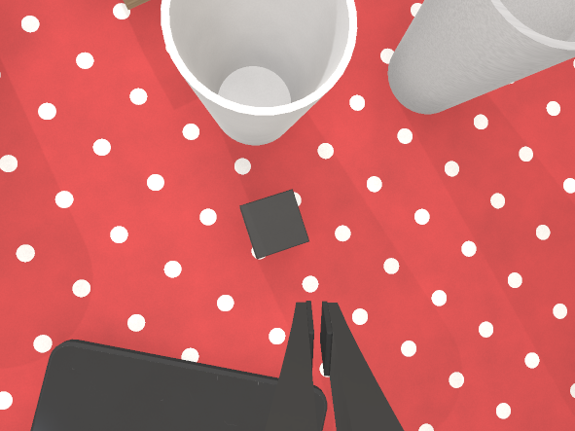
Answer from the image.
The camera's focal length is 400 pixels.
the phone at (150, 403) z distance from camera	22.1 cm
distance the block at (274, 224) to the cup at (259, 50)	9.8 cm
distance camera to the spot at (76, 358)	21.8 cm
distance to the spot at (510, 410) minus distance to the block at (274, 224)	4.1 cm
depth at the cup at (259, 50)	22.3 cm
